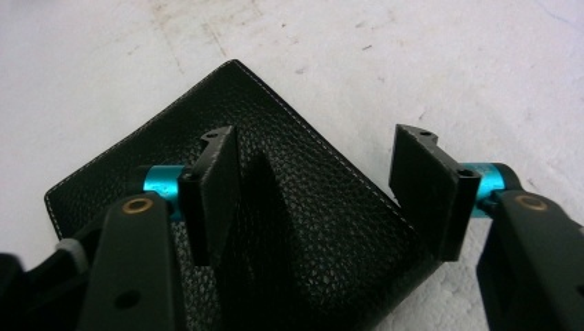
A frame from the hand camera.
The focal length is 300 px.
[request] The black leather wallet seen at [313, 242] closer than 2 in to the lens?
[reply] No
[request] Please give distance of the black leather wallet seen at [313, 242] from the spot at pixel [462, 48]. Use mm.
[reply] Approximately 107 mm.
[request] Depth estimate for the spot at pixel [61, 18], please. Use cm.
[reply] I'd estimate 18.1 cm.
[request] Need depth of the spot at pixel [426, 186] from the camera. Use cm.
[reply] The depth is 7.5 cm.
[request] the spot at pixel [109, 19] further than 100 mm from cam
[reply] Yes
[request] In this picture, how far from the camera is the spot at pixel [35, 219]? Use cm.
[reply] It's 12.5 cm away.
